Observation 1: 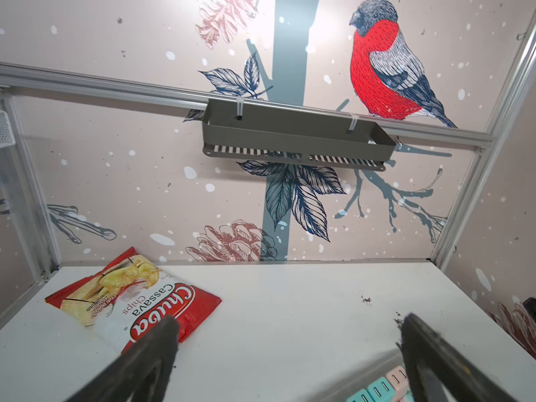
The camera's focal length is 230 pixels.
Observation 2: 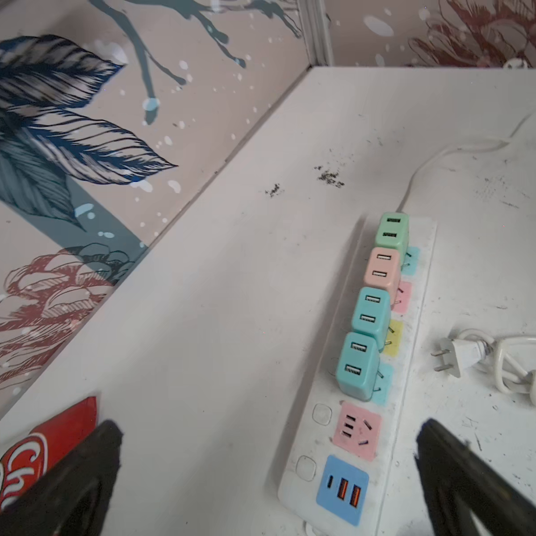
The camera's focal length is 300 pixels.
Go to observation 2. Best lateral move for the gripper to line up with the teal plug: right.
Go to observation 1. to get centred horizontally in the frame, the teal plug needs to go left.
